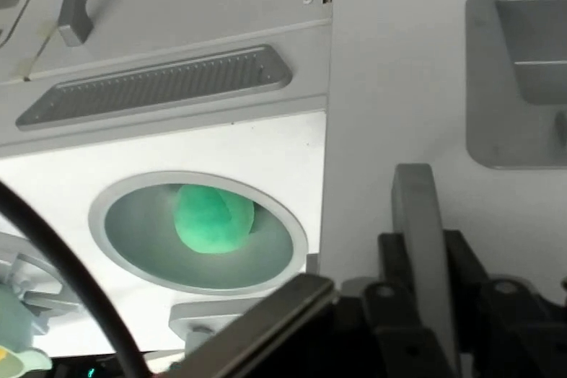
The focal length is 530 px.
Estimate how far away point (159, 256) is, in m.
0.44
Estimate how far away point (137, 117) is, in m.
0.34
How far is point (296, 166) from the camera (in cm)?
33.8
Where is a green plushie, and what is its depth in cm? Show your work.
Location: (214, 219)
Edge pixels: (174, 215), (251, 226)
Size in the image = √((251 - 174)² + (226 - 215)²) = 78 px
True size ≈ 6.1 cm
Distance from the camera = focal length · true size / size in the image = 530 · 6.1 / 78 = 41.4 cm
